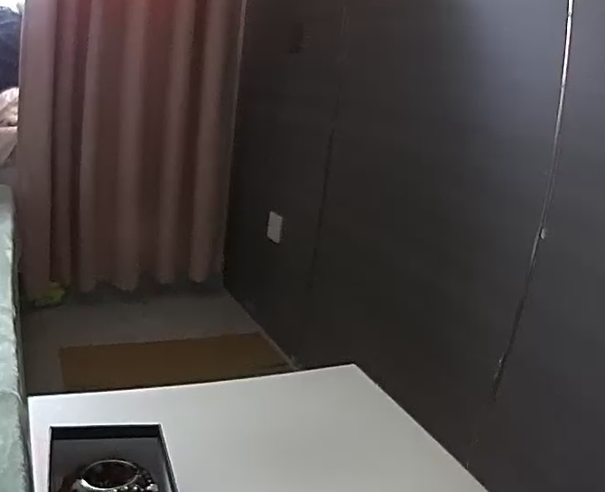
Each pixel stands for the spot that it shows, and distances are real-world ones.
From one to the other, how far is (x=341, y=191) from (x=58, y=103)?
0.975 m

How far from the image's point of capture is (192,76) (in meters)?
1.900

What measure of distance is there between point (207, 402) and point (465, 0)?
921 millimetres

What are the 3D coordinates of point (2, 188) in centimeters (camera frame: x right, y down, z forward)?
(-97.5, -22.8, 165.2)

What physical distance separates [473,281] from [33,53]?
1.454 m

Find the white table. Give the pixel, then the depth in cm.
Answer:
[297, 455], 55.3 cm

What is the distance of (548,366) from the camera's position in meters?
0.863

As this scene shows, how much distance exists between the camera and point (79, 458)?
448 mm

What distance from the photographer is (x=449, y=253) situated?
1.102m

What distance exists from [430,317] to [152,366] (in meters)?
0.837

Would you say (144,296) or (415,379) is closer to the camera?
(415,379)

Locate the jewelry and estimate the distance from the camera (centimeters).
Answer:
(110, 484), 42.2 centimeters

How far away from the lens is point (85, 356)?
1550 millimetres

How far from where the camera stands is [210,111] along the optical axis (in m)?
1.945

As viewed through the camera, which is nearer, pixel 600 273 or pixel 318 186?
pixel 600 273

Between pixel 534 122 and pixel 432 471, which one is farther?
pixel 534 122

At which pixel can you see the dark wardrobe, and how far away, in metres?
(568, 184), 0.841 metres

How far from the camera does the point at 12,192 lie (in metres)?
1.615

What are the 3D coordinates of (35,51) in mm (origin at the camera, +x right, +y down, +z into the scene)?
(-813, -663, 1570)

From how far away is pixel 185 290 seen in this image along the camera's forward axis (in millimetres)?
2154
